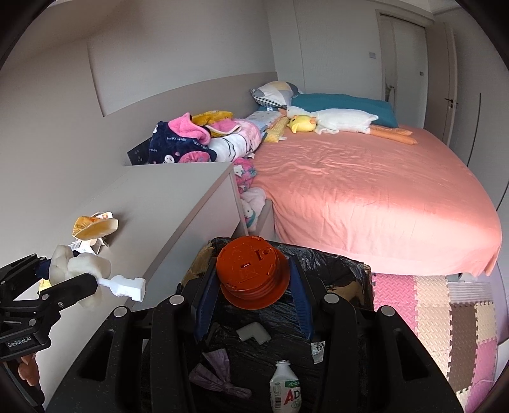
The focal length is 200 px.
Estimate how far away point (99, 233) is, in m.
0.270
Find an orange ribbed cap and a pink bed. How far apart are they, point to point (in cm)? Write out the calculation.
Orange ribbed cap: at (251, 275), depth ~ 9.8 cm
Pink bed: at (366, 196), depth ~ 73.0 cm
Offset in the image plane ~ 48.6 cm
Depth offset = 73.0 - 9.8 = 63.2 cm
Straight-line distance = sqrt(offset in the image plane**2 + depth offset**2) = sqrt(48.6**2 + 63.2**2) = 79.7 cm
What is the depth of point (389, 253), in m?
0.760
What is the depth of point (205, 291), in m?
0.085
